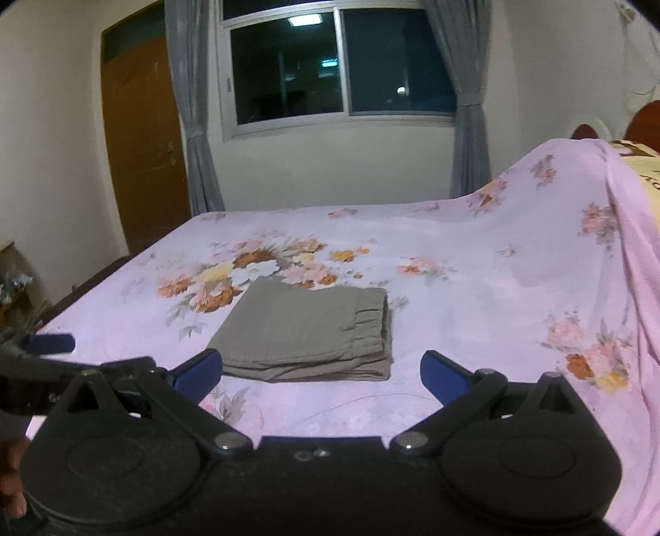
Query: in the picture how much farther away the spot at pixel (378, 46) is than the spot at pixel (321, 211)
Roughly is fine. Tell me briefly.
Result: Around 1 foot, I think.
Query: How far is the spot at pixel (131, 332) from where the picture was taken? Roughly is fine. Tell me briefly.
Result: Roughly 2 feet from the viewpoint.
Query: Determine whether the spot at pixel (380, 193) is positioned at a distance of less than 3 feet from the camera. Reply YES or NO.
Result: NO
